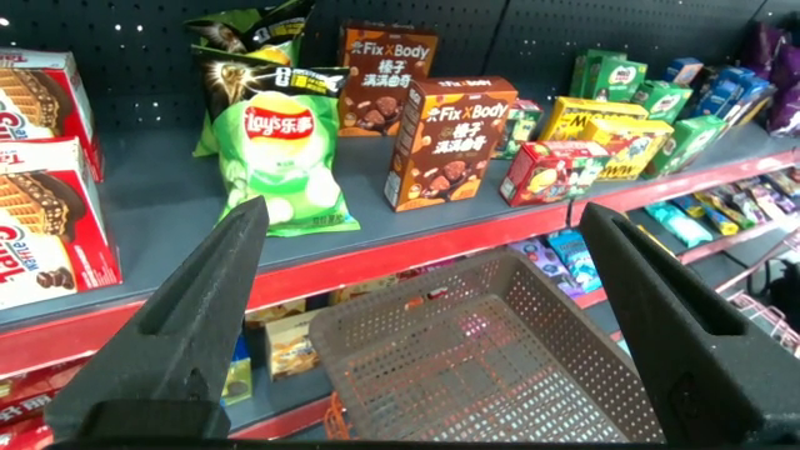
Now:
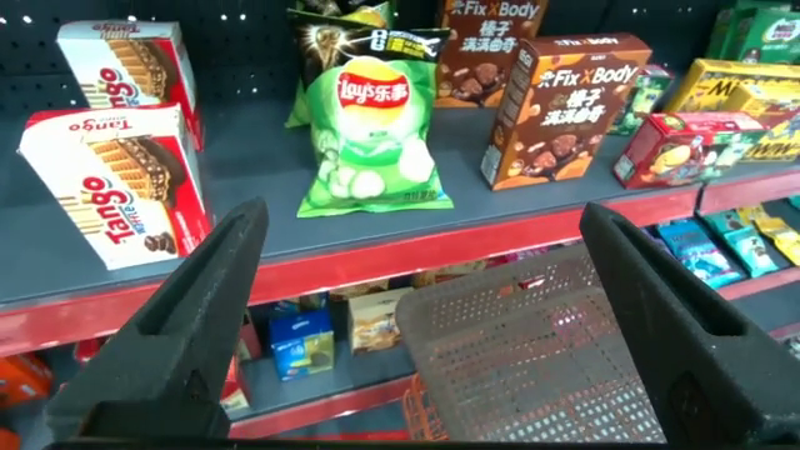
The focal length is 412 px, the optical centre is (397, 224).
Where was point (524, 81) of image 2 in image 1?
[415, 116]
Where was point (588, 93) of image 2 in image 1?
[470, 126]
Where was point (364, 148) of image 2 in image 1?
[272, 177]
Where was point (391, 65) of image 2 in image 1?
[296, 99]
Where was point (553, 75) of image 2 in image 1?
[438, 111]
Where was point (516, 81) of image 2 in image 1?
[409, 116]
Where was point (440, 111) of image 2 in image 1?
[346, 140]
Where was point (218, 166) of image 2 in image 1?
[119, 197]
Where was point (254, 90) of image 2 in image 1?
[157, 118]
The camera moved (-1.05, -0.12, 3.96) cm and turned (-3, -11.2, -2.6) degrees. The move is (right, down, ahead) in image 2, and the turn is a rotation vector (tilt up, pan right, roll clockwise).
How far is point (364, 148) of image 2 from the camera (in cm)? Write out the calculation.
In image 1: (272, 177)
Lens distortion: small
Corrected for the turn = (272, 177) rotated by (3, 11.2, 2.6) degrees = (358, 153)
Shift in x = 358 - 364 = -6 px, too small to triangulate
Depth by eye: about 42.0 cm
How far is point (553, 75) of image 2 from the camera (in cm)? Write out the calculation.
In image 1: (438, 111)
Lens distortion: small
Corrected for the turn = (438, 111) rotated by (3, 11.2, 2.6) degrees = (529, 86)
Shift in x = 529 - 553 = -24 px
Pixels from centre = 529 - 397 = 132 px
Depth = (focal length * move right - pixels from centre * move ahead) / shift = (412 * (-1.05) - 132 * 3.96) / (-24) = (-432.6 - 522.72) / (-24) = -955.32 / (-24) = 39.8 cm
